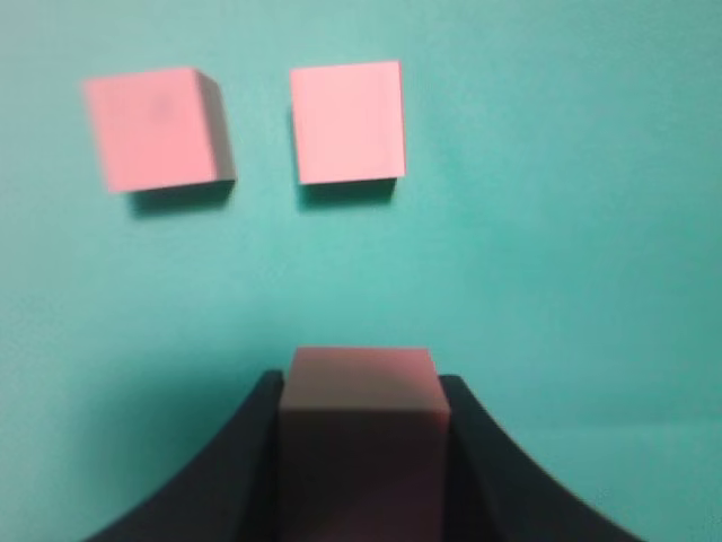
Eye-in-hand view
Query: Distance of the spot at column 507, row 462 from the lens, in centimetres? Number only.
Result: 8.4
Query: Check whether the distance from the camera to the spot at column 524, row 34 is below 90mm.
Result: No
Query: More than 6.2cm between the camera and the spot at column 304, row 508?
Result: Yes
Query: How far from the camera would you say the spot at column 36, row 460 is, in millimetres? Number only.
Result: 195
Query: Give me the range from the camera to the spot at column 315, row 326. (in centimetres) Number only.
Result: 18.7
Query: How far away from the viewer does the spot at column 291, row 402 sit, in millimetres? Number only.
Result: 102
